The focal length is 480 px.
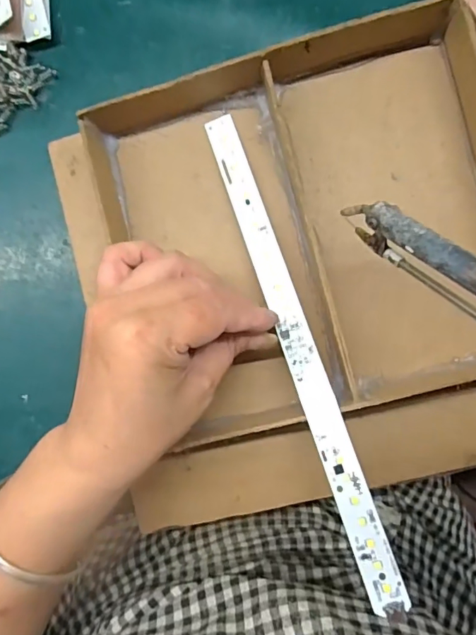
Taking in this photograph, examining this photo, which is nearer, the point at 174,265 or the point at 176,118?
the point at 174,265

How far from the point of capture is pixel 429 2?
257 mm

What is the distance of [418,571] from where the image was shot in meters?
0.365

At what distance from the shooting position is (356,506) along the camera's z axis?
24.1 cm

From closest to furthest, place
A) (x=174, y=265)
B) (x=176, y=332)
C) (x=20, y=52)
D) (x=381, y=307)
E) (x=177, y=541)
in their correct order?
(x=176, y=332) < (x=174, y=265) < (x=381, y=307) < (x=20, y=52) < (x=177, y=541)

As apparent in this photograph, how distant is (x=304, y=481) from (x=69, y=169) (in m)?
0.246

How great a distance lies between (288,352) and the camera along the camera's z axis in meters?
0.267

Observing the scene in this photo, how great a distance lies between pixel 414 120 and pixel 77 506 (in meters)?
0.280

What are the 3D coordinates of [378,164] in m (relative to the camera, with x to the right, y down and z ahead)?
(0.084, -0.092, 0.290)

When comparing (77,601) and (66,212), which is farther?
(77,601)

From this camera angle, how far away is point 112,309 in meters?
0.220

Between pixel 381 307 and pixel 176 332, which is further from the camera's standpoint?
pixel 381 307

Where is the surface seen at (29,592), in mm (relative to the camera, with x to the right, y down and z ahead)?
(-108, 142, 250)

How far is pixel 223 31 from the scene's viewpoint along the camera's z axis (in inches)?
12.01

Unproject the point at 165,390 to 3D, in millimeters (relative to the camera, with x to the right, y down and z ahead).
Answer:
(-33, 33, 218)

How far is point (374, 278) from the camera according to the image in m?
0.287

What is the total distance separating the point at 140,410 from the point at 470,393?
190mm

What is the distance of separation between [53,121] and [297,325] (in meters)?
0.212

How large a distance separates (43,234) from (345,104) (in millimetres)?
209

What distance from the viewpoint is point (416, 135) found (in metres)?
0.286

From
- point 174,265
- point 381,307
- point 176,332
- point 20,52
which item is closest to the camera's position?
point 176,332

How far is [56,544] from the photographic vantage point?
0.236 meters
